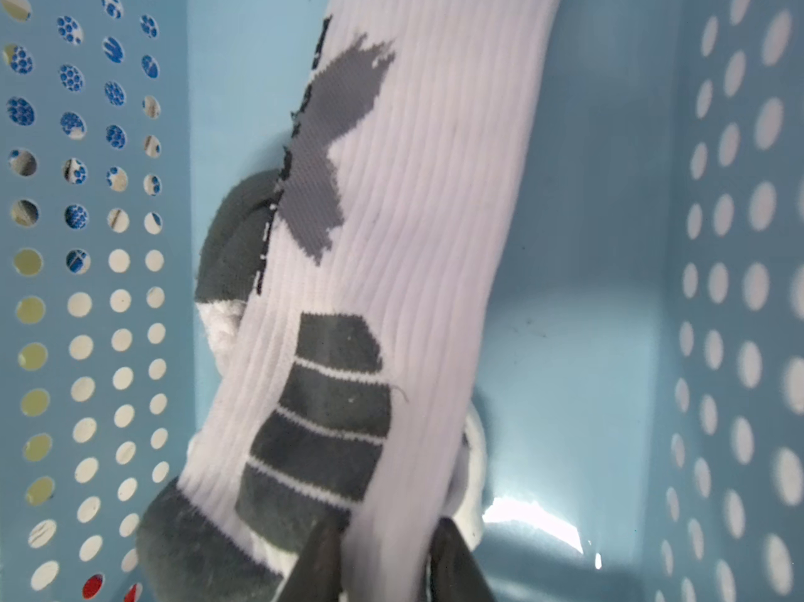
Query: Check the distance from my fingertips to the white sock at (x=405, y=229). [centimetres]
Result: Something like 7.4 cm.
